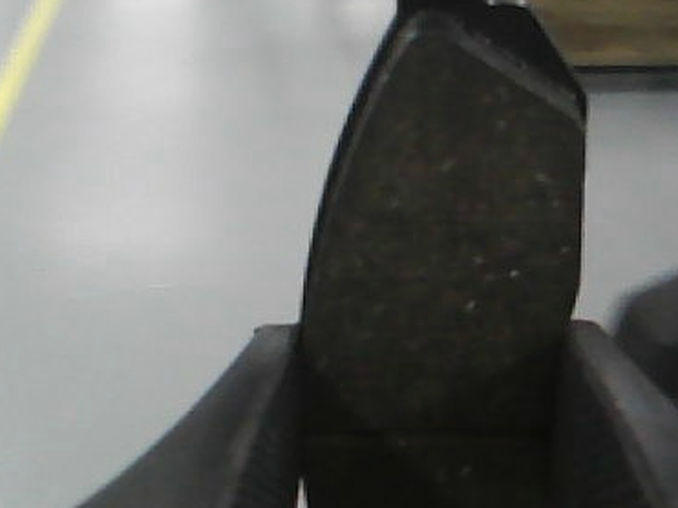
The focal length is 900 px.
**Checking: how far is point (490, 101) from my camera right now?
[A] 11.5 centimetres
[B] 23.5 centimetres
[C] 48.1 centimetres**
A

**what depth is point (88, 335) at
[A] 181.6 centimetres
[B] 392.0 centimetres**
A

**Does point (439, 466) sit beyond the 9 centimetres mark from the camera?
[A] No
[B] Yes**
B

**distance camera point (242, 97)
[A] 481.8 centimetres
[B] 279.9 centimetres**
B

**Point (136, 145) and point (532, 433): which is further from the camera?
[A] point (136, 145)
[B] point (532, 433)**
A

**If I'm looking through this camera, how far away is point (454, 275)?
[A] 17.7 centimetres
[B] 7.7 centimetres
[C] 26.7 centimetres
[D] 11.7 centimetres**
D

